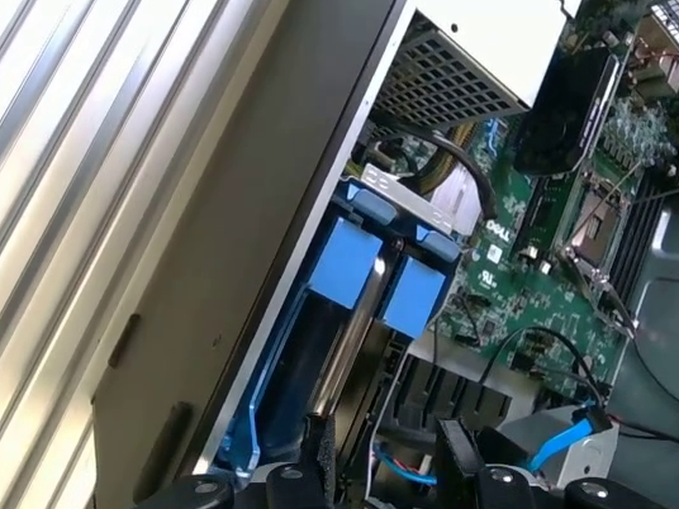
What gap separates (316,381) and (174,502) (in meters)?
0.095

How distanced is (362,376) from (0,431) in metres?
0.213

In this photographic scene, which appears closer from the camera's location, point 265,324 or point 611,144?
point 265,324

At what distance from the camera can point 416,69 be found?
0.198 m

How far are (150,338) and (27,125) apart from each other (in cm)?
13.5

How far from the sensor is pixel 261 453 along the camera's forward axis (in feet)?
0.627

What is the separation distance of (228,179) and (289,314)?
84 mm

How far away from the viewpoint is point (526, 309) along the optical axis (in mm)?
410

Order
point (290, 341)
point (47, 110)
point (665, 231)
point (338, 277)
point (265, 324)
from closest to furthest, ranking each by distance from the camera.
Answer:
point (265, 324), point (338, 277), point (290, 341), point (47, 110), point (665, 231)

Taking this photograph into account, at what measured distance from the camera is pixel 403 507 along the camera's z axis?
0.259 meters

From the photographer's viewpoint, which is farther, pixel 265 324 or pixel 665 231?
pixel 665 231

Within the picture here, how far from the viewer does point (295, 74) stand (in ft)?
0.724

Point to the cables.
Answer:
[421,479]

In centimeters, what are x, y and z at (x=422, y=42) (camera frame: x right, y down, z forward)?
(3.0, -7.7, 17.8)

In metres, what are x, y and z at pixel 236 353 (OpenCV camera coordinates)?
(-0.029, 0.028, 0.142)

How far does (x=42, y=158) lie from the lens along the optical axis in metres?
0.264

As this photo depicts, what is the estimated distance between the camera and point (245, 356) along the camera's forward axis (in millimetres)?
143

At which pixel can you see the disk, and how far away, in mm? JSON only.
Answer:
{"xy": [349, 345], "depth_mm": 181}

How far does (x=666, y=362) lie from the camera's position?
43.4cm
